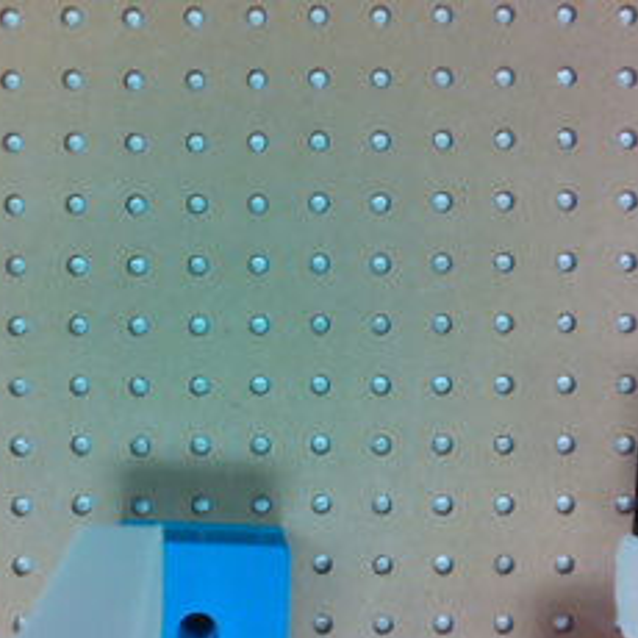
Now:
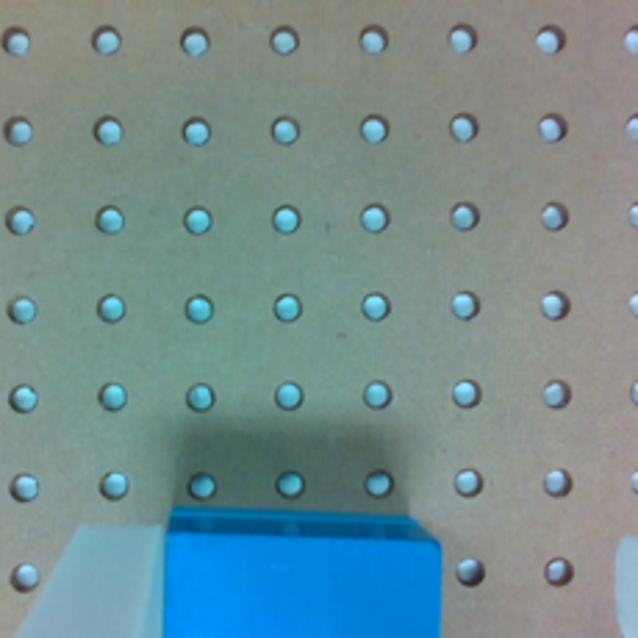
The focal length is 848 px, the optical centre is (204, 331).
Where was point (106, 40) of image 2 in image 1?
[77, 203]
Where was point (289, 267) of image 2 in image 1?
[201, 358]
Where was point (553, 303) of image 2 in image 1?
[380, 382]
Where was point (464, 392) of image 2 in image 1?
[319, 443]
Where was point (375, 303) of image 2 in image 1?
[260, 382]
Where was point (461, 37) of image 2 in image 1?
[319, 201]
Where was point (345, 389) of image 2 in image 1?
[238, 441]
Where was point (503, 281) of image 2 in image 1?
[346, 368]
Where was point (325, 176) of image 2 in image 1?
[225, 296]
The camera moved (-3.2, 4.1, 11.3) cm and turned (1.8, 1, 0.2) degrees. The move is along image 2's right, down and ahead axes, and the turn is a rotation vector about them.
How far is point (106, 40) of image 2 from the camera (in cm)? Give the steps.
Same point in image 1: (77, 203)
Lens distortion: small
Without the rotation = (77, 203) rotated by (-1.8, -1, -0.2) degrees = (62, 230)
Shift in y = 230 - 40 = 190 px
Pixels from centre = 230 - 331 = -101 px
Depth = (focal length * move down - pixels from centre * move ahead) / shift = (848 * 4.1 - (-101) * 11.3) / 190 = (3476.8 - (-1141.3)) / 190 = 4618.1 / 190 = 24.3 cm
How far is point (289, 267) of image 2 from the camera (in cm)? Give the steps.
Same point in image 1: (201, 358)
Lens distortion: small
Without the rotation = (201, 358) rotated by (-1.8, -1, -0.2) degrees = (186, 385)
Shift in y = 385 - 267 = 118 px
Pixels from centre = 385 - 331 = 54 px
Depth = (focal length * move down - pixels from centre * move ahead) / shift = (848 * 4.1 - 54 * 11.3) / 118 = (3476.8 - 610.2) / 118 = 2866.6 / 118 = 24.3 cm
